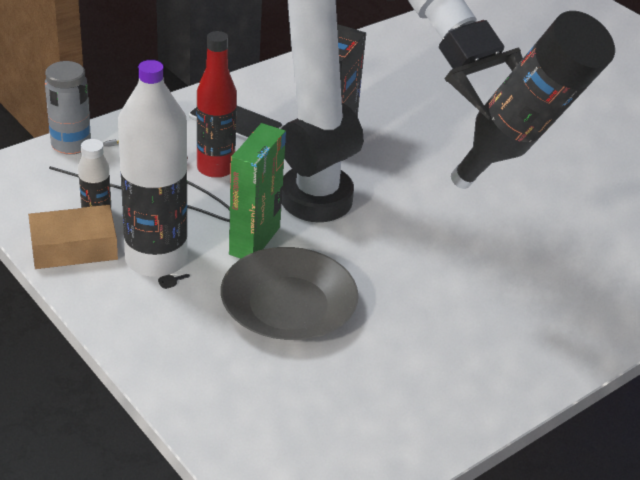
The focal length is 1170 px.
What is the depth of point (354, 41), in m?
1.790
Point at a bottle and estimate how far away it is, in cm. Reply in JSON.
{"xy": [94, 175], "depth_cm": 164.5}
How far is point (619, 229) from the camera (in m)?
1.770
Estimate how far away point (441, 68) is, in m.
2.097
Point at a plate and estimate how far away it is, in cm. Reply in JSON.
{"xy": [289, 293], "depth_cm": 160.4}
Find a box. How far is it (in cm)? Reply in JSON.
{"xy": [72, 236], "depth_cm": 160.6}
